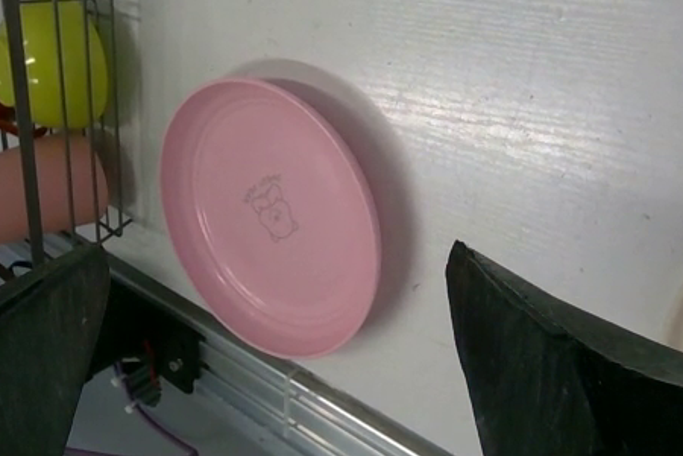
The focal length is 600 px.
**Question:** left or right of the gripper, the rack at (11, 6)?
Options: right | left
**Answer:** left

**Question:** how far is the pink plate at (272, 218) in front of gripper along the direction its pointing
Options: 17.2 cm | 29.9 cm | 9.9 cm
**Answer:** 17.2 cm

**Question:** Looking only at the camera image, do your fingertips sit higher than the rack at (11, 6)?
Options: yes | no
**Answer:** no

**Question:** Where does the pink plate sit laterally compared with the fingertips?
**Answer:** Left: 1.3 cm

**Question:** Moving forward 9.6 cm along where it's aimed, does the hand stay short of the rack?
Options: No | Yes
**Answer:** Yes

